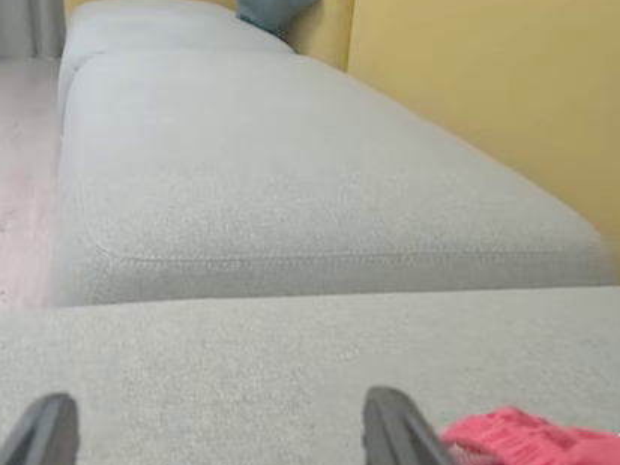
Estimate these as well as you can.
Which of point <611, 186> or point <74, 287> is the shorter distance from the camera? point <74, 287>
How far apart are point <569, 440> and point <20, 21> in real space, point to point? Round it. 148in
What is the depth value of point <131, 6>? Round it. 91in
